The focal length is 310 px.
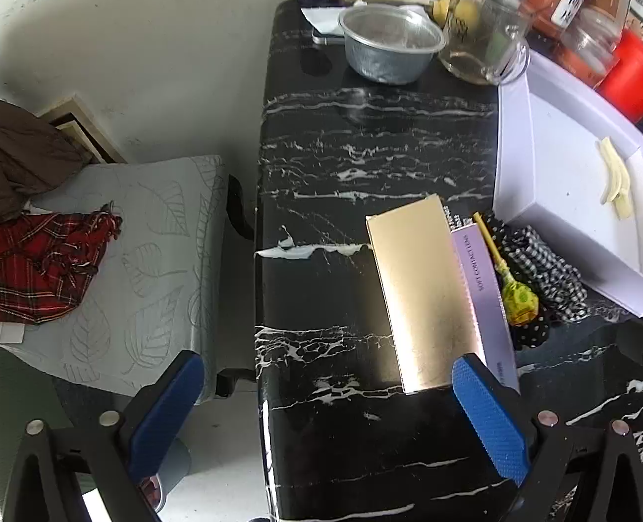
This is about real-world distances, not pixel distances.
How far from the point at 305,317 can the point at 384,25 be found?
0.292m

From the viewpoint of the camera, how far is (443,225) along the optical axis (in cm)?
14.6

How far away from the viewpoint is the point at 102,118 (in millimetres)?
485

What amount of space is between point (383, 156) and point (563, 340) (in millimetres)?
208

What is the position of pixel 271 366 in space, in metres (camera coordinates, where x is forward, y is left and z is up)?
(0.179, 0.031, -0.065)

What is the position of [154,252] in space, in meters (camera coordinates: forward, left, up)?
(0.496, 0.304, 0.016)

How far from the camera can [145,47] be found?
36.0 cm

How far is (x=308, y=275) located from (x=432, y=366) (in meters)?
0.095

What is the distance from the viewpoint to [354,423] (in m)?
0.167

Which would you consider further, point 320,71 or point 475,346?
point 320,71

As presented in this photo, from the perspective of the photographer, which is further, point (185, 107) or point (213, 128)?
point (213, 128)

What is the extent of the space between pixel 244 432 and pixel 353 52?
0.964 metres

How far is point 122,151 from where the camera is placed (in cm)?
60.4

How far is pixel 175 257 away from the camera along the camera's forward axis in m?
0.496

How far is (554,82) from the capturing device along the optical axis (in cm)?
22.1

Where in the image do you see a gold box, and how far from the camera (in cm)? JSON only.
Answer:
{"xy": [425, 296], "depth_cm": 14.5}

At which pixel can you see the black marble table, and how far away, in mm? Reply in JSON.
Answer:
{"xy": [351, 137], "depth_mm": 228}

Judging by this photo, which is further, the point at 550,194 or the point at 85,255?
the point at 85,255

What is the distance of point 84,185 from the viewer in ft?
1.646
